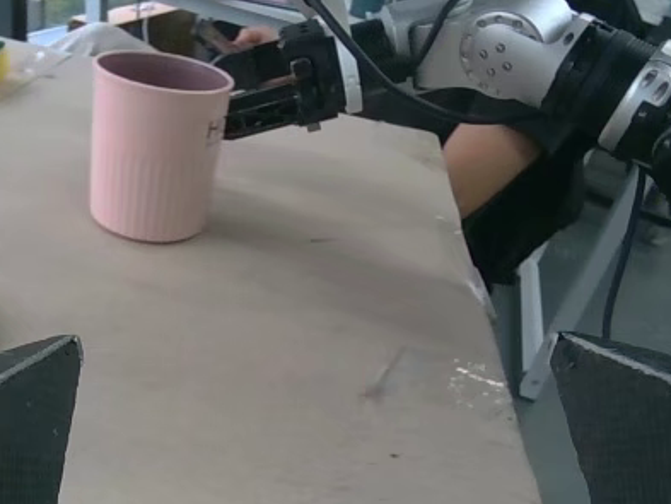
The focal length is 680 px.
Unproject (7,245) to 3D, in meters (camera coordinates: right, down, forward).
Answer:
(-0.185, -0.005, 0.364)

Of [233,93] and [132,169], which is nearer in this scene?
[132,169]

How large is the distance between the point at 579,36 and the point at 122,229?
0.290 metres

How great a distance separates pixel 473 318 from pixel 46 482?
35.9 centimetres

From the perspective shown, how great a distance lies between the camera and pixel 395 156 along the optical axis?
0.662 m

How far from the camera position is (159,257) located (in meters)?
0.394

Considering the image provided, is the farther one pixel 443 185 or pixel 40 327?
pixel 443 185

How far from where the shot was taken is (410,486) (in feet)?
0.929

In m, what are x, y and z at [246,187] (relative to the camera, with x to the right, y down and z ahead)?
(-0.067, -0.048, 0.509)

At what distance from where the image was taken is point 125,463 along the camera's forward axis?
0.251 meters

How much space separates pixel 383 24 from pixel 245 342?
24.1 centimetres

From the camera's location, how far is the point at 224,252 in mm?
416

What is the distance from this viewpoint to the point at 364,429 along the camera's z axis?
0.306m

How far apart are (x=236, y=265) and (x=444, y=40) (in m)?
0.196

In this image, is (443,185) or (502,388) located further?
(443,185)

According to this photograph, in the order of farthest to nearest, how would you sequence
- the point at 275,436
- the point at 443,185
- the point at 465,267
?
1. the point at 443,185
2. the point at 465,267
3. the point at 275,436

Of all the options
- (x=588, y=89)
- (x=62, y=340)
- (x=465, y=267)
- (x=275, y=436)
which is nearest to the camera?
(x=62, y=340)

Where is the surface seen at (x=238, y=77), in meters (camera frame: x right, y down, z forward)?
(-0.067, -0.118, 0.464)

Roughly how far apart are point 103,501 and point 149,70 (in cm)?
28.1

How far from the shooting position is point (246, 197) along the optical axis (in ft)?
1.620

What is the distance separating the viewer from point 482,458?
308 mm

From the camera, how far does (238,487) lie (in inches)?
10.09

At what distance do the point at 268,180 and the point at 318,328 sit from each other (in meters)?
0.195
